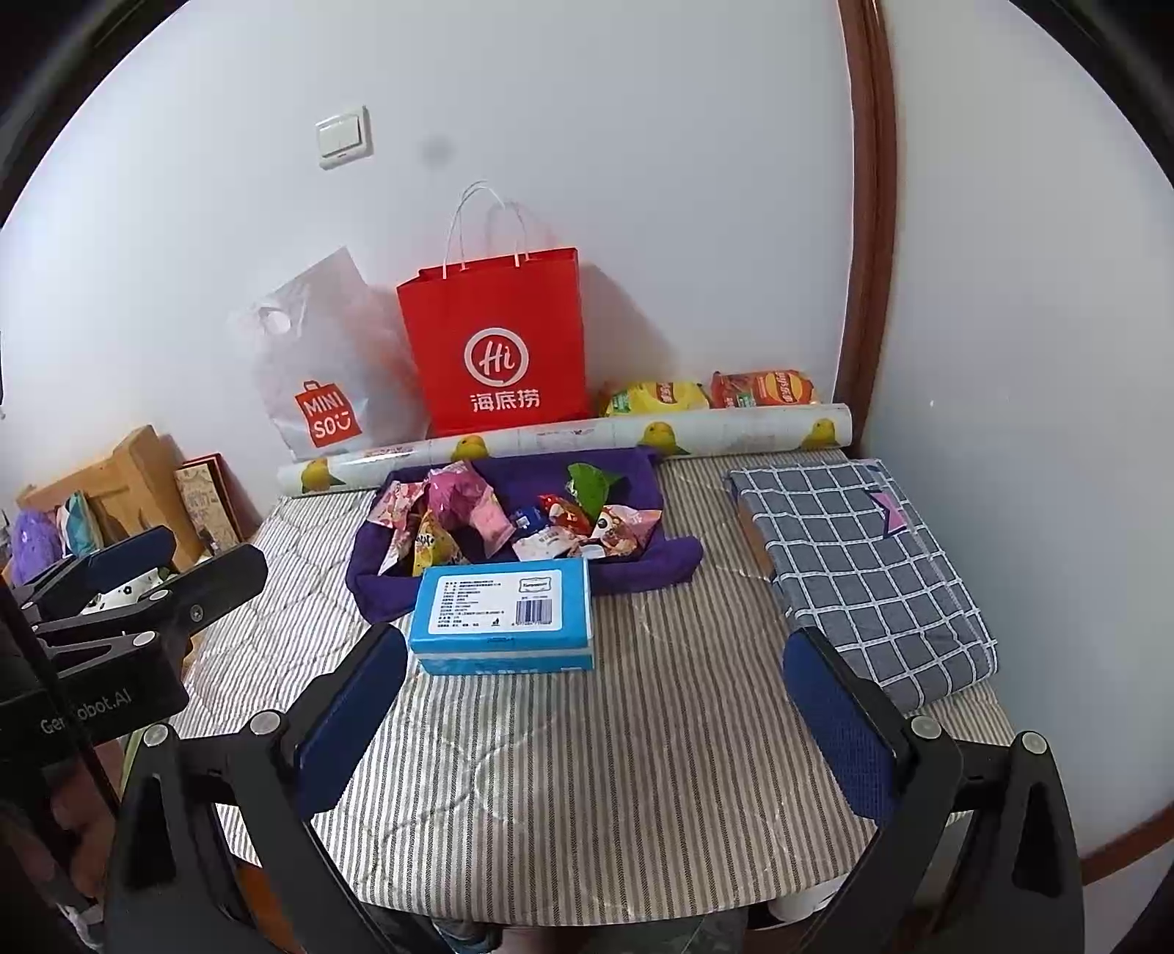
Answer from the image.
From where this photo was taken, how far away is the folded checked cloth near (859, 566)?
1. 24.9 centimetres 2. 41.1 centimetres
2. 41.1 centimetres
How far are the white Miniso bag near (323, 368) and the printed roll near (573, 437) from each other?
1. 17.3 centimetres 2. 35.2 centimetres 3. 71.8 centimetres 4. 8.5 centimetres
2. 35.2 centimetres
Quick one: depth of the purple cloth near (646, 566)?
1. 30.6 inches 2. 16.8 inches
2. 16.8 inches
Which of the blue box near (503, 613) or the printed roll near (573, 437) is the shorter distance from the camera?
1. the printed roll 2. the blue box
2. the blue box
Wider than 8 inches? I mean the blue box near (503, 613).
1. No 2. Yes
1. No
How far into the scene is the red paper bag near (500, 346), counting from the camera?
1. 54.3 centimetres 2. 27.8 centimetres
1. 54.3 centimetres
